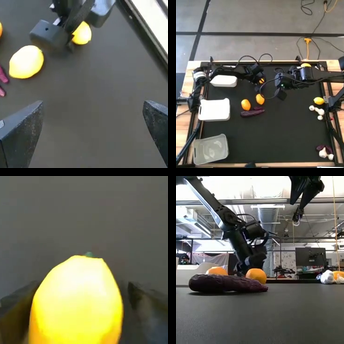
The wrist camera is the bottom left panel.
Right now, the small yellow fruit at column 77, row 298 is 3 cm from the gripper tips.
